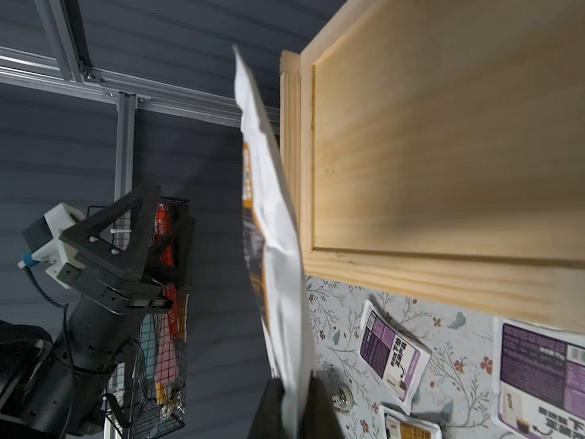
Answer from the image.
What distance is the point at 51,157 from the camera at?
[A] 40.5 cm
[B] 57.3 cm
B
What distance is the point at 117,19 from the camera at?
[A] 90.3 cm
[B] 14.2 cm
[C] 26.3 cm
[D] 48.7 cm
D
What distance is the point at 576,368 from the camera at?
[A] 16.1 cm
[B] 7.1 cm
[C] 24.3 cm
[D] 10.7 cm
C
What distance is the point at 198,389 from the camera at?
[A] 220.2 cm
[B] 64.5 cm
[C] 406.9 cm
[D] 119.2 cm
B
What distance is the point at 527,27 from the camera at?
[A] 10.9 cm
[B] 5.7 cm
A
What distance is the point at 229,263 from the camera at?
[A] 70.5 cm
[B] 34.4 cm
A
